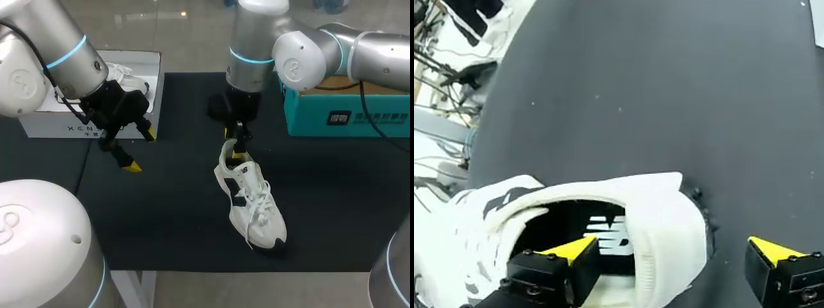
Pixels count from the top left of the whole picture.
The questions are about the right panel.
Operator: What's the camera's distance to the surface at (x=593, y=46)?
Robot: 241 millimeters from the camera.
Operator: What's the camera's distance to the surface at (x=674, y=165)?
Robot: 193 millimeters from the camera.
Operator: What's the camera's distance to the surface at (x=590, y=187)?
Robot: 129 millimeters from the camera.
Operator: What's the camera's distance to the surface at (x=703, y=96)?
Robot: 194 millimeters from the camera.
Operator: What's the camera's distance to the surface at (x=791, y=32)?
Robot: 175 millimeters from the camera.
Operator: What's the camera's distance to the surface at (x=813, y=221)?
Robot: 145 millimeters from the camera.
